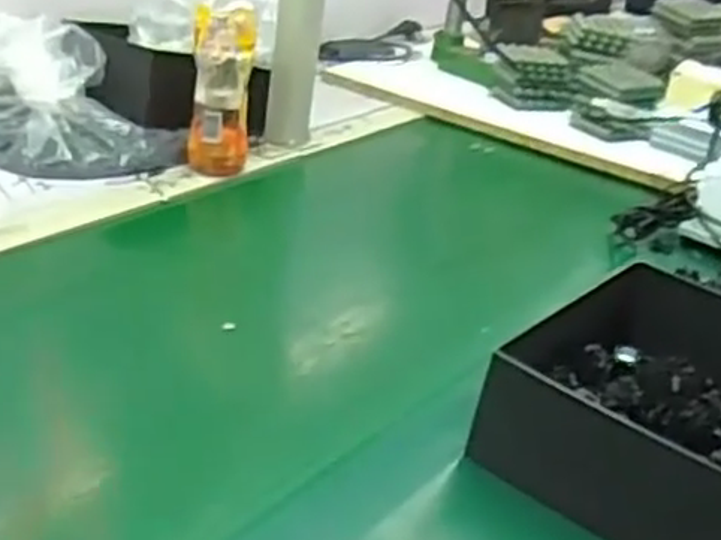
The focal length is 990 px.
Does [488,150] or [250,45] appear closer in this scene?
[250,45]

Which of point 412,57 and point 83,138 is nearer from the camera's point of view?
point 83,138

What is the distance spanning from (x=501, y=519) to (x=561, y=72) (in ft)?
3.047

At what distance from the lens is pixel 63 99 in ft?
3.564

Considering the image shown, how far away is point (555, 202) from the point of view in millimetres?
1291

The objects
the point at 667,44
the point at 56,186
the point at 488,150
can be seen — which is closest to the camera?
the point at 56,186

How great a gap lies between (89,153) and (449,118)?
566mm

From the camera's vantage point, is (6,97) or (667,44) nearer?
(6,97)

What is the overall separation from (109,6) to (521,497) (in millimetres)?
977

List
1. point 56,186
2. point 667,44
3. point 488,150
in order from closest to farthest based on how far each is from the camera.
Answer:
point 56,186, point 488,150, point 667,44

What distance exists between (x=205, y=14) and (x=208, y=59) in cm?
4.6

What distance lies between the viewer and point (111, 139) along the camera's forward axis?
108.1 cm

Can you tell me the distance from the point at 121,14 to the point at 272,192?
1.187ft

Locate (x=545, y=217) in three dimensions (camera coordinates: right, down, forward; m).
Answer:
(0.239, -0.067, 1.309)

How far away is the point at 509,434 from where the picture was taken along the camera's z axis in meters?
0.665

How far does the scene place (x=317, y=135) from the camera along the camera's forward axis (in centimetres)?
129.1

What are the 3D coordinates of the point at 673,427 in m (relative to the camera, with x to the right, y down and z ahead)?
(0.217, 0.110, 0.694)

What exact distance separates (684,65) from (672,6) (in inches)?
4.22

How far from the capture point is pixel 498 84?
1.472 m

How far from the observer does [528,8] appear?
1.555 meters

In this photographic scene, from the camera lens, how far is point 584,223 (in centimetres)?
124.0

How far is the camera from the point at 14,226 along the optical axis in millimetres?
910

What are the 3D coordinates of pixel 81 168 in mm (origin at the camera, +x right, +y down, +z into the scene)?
(-298, -109, 1046)
